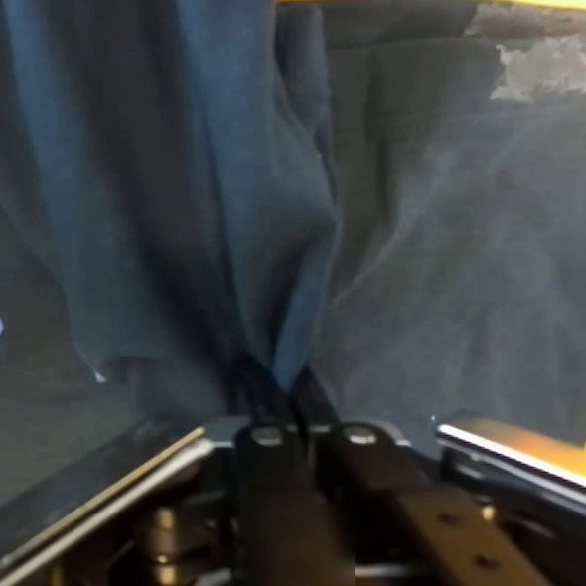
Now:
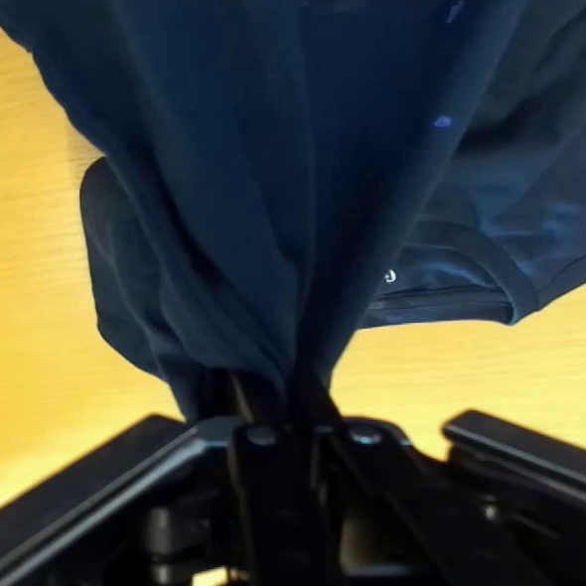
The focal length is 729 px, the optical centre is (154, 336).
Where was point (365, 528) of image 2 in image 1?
on the gripper
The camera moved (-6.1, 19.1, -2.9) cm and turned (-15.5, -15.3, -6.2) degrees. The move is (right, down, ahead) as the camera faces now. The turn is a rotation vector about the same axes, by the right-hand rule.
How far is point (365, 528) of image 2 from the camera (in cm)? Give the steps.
Same point in image 1: it moves with the camera, so can't triangulate
Depth ≈ 11.1 cm
